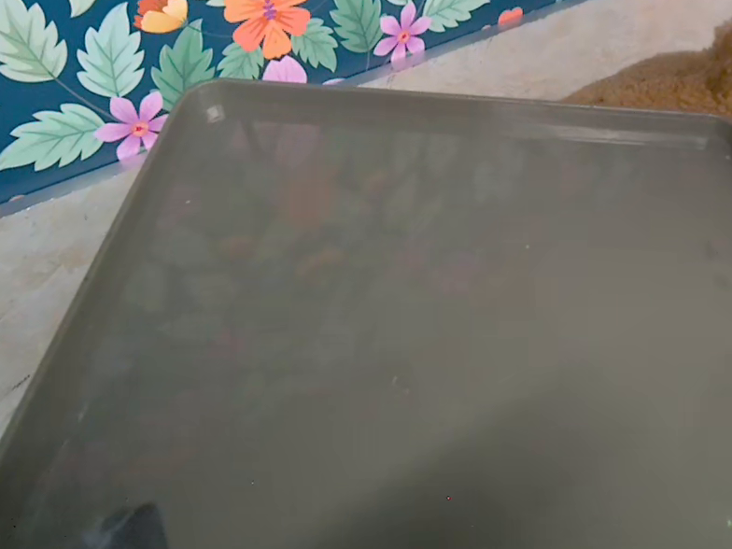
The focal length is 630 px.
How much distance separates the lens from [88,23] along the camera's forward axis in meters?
0.471

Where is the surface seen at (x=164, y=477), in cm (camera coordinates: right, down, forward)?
(-4.2, 4.0, 15.3)

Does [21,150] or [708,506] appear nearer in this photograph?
[708,506]

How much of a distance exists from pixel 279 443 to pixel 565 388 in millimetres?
69

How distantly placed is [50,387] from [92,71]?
1.306 feet

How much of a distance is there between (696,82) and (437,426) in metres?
0.276

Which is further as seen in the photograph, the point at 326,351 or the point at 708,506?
the point at 326,351

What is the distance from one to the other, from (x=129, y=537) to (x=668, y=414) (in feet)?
0.382

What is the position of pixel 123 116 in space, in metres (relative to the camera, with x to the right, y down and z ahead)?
(-0.189, -0.123, 0.532)

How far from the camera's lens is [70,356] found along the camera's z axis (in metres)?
0.166

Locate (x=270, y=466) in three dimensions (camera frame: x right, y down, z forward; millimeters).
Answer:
(-19, 39, 152)

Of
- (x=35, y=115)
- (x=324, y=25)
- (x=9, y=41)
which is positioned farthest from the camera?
(x=324, y=25)

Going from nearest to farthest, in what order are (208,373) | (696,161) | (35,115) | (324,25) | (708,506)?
(708,506) < (208,373) < (696,161) < (35,115) < (324,25)

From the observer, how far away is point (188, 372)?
6.50 inches

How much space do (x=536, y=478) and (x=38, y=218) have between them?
45.7 centimetres

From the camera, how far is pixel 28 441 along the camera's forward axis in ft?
0.514

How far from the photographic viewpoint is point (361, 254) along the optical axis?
0.585 feet

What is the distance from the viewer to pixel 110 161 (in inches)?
21.85

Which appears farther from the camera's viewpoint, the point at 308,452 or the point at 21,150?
the point at 21,150

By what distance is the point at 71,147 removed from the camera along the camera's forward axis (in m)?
0.533

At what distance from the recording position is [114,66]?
50.1cm

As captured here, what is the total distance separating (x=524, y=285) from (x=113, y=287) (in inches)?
4.25

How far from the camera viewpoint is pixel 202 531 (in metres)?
0.147
